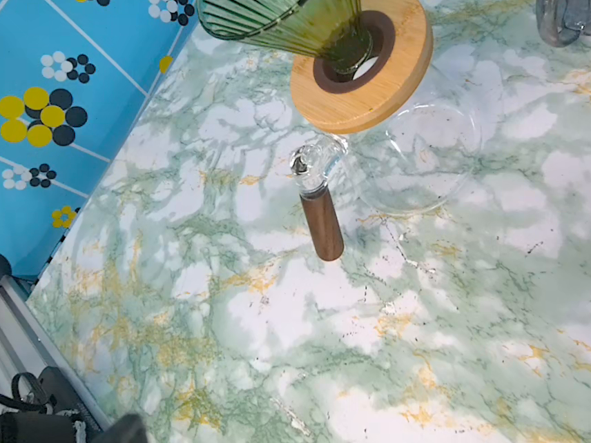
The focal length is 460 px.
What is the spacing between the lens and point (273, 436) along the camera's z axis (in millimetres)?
371

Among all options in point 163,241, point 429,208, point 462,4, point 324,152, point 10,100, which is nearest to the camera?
point 324,152

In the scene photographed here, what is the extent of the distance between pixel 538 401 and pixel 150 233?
430 mm

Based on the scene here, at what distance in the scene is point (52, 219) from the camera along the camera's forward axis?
0.738 meters

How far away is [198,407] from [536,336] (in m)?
0.283

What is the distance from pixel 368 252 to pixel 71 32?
53.5 cm

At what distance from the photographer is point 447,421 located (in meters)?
0.295

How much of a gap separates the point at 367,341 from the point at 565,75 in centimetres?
24.1

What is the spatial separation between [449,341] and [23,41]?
62.8 centimetres

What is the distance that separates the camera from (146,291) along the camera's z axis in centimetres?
52.6

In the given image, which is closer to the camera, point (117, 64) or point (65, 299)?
point (65, 299)

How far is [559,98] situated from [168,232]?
413mm

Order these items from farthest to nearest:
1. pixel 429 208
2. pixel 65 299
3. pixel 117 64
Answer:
1. pixel 117 64
2. pixel 65 299
3. pixel 429 208

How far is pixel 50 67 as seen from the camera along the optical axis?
2.192ft

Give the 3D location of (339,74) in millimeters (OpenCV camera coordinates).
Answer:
(30, -88, 287)

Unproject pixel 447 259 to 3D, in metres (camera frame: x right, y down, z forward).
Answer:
(0.113, 0.026, 0.329)

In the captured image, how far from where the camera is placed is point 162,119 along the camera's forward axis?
2.095 feet

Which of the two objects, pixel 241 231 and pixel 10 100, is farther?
pixel 10 100

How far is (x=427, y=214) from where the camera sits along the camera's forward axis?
1.147 feet

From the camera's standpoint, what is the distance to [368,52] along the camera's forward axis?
0.916ft

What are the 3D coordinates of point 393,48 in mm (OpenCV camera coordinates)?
(60, -98, 263)

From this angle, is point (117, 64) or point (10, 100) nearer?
point (10, 100)

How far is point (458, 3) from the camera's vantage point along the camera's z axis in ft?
1.319
